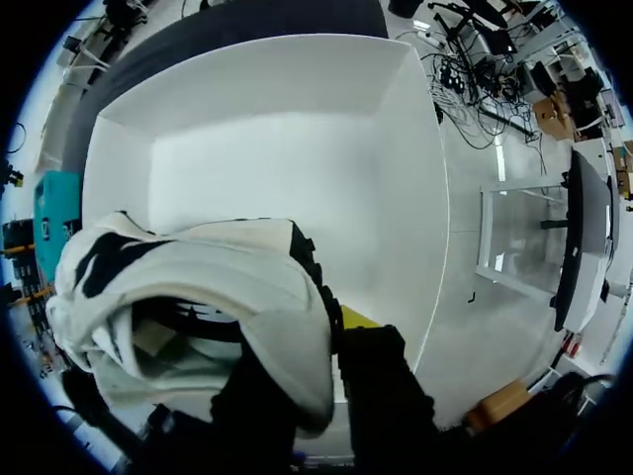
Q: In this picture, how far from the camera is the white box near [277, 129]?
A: 250 millimeters
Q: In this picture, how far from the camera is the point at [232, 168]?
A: 257 millimeters
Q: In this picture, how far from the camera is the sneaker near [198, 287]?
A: 77 millimeters
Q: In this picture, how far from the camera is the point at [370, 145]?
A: 250 millimeters
